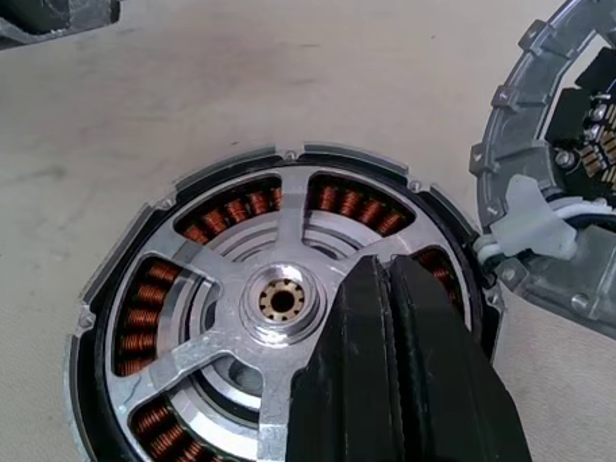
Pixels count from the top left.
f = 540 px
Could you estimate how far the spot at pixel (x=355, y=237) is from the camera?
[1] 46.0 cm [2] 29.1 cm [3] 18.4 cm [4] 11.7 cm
4
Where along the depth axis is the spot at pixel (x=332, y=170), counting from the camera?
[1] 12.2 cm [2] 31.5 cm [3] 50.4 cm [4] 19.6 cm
1
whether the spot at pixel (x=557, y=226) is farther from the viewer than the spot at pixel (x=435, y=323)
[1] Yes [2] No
1
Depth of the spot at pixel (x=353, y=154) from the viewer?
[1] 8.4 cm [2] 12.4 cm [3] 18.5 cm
2
